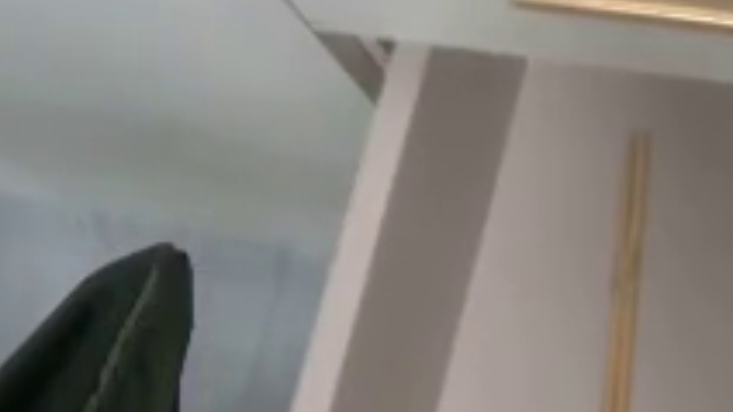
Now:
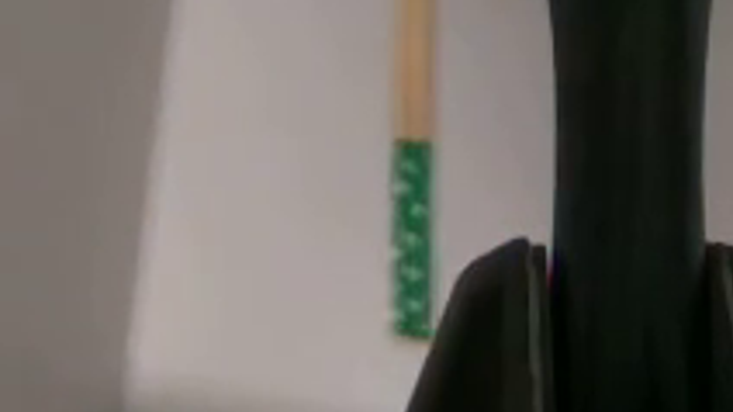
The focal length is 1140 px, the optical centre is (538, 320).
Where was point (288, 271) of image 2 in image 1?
out of view
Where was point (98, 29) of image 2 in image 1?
[423, 340]
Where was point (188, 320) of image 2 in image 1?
out of view
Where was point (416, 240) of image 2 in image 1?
out of view
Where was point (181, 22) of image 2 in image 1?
[462, 338]
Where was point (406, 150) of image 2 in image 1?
out of view
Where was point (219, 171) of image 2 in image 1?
out of view
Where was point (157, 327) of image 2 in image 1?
out of view
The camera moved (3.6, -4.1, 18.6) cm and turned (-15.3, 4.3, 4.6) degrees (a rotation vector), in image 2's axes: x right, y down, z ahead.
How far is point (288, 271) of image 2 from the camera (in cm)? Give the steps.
In image 1: out of view, so can't triangulate
Estimated depth ≈ 42.2 cm
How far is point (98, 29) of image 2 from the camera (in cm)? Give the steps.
In image 1: (423, 340)
Lens distortion: small
With the camera's turn undone = (423, 340) rotated by (15.3, -4.3, -4.6) degrees = (320, 42)
Disparity in x = 320 − 98 = 222 px
Pixels from centre = 320 − 538 = -218 px
Depth = (focal length × move right − pixels from centre × move ahead) / disparity = (1140 × 3.6 − (-218) × 18.6) / 222 = (4104 − (-4054.8)) / 222 = 8158.8 / 222 = 36.8 cm
